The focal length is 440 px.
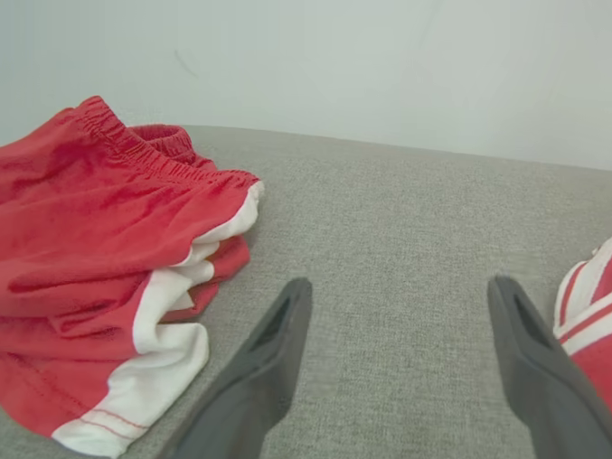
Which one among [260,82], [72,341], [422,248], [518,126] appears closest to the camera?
[72,341]

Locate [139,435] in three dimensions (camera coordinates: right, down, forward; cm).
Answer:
(-6.3, 7.9, 17.2)

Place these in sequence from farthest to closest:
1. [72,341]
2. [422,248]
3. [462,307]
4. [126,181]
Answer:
[126,181] → [422,248] → [462,307] → [72,341]

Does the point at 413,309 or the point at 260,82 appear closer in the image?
the point at 413,309

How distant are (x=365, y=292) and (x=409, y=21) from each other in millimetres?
416

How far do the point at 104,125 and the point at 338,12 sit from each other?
352mm

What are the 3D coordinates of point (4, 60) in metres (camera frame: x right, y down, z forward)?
(-0.394, -0.221, 0.671)

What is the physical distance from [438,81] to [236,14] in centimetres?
25.6

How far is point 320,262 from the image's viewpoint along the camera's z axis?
25.1 centimetres

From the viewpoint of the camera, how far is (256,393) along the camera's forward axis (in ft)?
0.26

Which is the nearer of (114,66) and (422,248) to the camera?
(422,248)

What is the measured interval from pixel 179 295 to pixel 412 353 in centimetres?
10.6

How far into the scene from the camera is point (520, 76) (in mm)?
516

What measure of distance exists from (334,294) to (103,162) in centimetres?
17.1

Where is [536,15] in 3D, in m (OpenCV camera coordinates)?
(0.264, -0.250, 0.484)

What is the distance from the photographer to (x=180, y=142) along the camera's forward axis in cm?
34.9

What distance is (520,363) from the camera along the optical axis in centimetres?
7.3

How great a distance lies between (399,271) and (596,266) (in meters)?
0.10

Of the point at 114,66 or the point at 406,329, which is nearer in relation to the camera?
the point at 406,329

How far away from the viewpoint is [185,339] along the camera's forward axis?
0.19 metres

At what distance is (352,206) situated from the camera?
0.31 metres

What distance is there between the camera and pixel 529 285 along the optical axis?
22.3 centimetres

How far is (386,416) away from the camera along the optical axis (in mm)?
169
